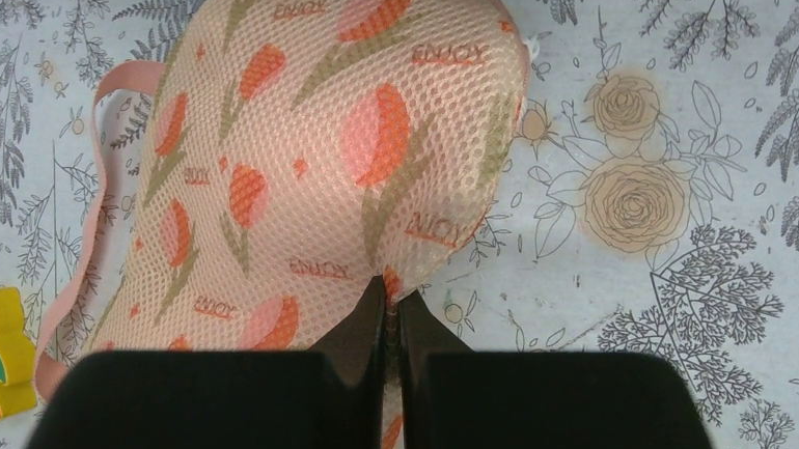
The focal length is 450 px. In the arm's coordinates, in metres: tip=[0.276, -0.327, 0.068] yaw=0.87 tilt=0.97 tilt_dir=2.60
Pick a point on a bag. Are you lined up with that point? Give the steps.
Bag: at (339, 81)
Where the gripper would land if lowered vertically: (425, 275)
Gap right in the image ≈ -0.014 m
Gap up in the image ≈ 0.063 m
Image right, in the arm's axes = (cos(yaw), sin(yaw)) = (cos(0.87), sin(0.87)) = (0.645, 0.764)
Image up, in the arm's axes = (-sin(yaw), cos(yaw)) = (-0.764, 0.645)
Move = gap right · image right + gap up · image up = -0.014 · (0.645, 0.764) + 0.063 · (-0.764, 0.645) = (-0.057, 0.030) m
Target = tip + move = (0.276, -0.327) + (-0.057, 0.030) = (0.219, -0.297) m
Length of the move = √((-0.057)² + 0.030²) = 0.064 m
Lined up (within 0.02 m)? 0.064 ≥ 0.02, so no
